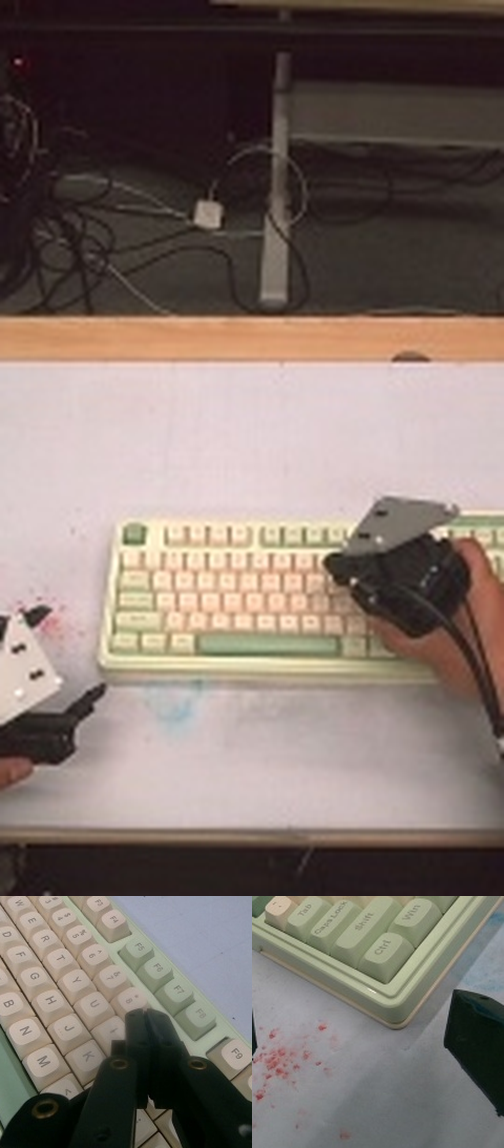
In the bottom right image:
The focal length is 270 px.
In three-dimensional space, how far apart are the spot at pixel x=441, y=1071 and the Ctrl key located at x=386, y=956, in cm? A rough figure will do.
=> 6
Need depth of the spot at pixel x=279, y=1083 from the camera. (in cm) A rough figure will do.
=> 14
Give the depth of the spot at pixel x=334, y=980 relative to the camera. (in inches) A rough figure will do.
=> 5
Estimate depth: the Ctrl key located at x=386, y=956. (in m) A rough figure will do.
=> 0.12
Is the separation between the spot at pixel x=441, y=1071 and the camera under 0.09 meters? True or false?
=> false
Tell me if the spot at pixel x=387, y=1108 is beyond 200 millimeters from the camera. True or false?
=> false
